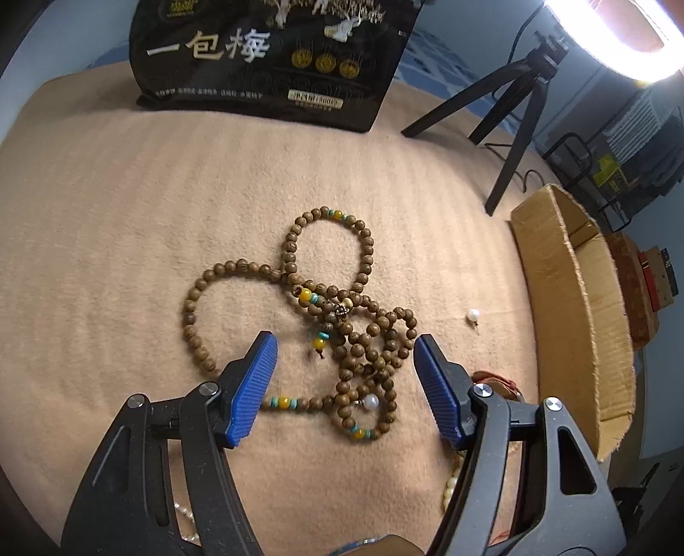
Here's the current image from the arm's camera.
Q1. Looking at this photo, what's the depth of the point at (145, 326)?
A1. 106 mm

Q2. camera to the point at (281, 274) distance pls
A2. 139 mm

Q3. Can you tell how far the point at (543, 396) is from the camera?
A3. 153 mm

